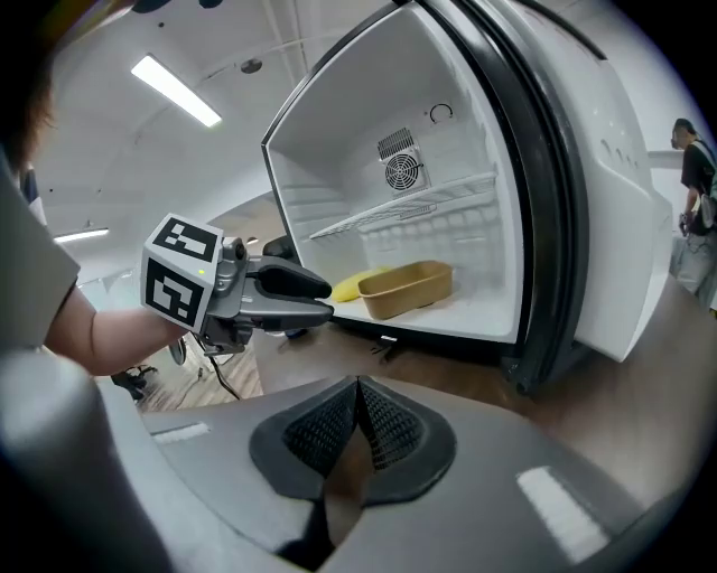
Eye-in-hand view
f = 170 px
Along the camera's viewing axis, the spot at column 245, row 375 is 153.4 centimeters out.
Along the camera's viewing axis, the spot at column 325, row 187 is 40.6 centimeters out.
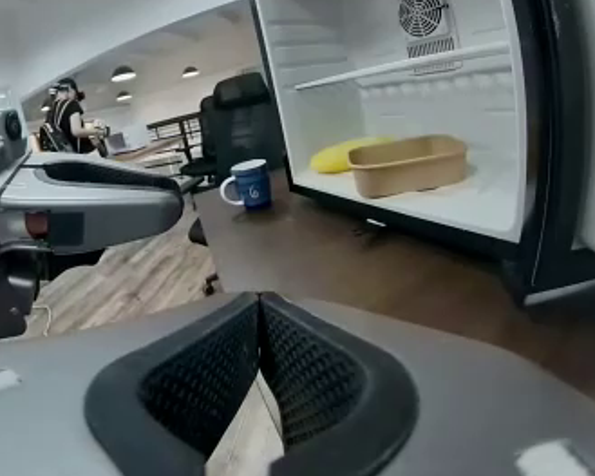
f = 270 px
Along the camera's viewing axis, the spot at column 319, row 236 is 43.4 centimeters out.
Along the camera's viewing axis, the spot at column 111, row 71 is 332.9 centimeters out.
